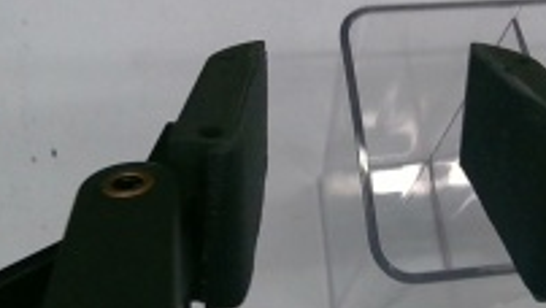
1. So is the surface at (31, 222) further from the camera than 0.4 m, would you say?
no
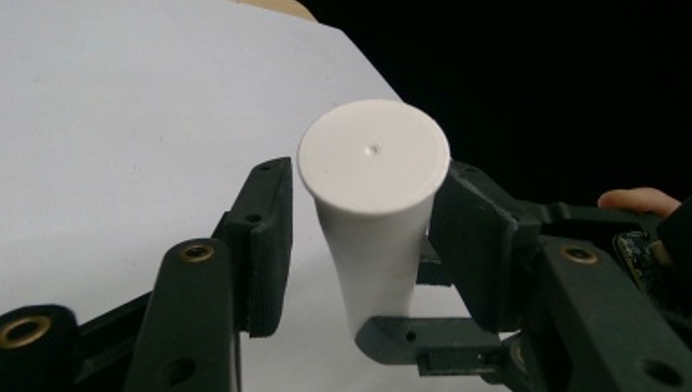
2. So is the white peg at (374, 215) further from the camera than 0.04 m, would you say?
yes
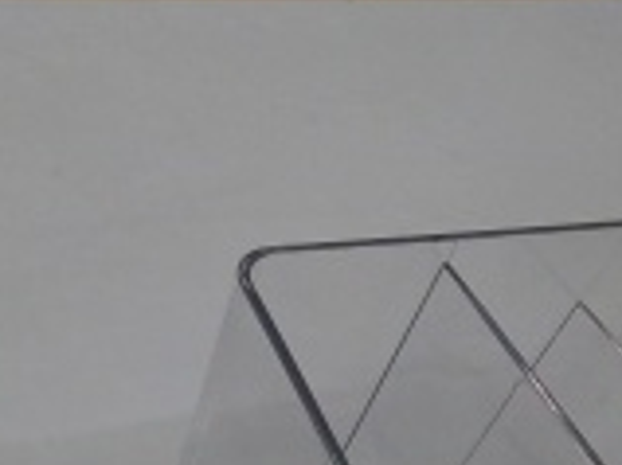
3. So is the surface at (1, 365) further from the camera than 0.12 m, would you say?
yes
